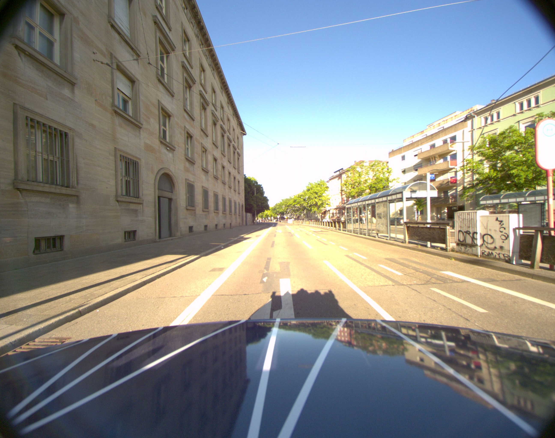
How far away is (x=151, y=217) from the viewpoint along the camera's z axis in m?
11.3

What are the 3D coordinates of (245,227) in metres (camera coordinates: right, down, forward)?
(-5.71, 1.08, 33.29)

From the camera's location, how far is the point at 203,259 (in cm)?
868

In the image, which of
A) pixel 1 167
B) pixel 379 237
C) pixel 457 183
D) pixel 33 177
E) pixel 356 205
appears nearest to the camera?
pixel 1 167

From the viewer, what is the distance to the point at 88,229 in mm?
7582

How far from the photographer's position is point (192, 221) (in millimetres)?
16616

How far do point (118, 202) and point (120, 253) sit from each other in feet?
7.65

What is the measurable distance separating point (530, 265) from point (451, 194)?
34.3m

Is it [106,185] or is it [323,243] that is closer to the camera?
[106,185]

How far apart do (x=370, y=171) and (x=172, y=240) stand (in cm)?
4420

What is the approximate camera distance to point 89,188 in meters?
7.67

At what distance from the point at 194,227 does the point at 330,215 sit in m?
59.3

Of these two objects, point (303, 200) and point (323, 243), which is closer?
point (323, 243)

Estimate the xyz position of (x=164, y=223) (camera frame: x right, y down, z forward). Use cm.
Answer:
(-764, 17, 1300)

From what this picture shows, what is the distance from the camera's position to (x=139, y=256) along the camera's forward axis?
828 centimetres

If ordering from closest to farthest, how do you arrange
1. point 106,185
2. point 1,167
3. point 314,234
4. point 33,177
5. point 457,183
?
point 1,167 < point 33,177 < point 106,185 < point 314,234 < point 457,183

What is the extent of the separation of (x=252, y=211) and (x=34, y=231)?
4998 cm

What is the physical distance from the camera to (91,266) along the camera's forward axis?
6.55 m

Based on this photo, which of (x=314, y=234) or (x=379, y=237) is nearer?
(x=379, y=237)

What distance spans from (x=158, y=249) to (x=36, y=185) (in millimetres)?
4864

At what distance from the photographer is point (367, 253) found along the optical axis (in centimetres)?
841

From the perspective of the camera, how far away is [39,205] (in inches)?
239

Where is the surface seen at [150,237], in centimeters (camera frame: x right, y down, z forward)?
(-736, 91, 1117)
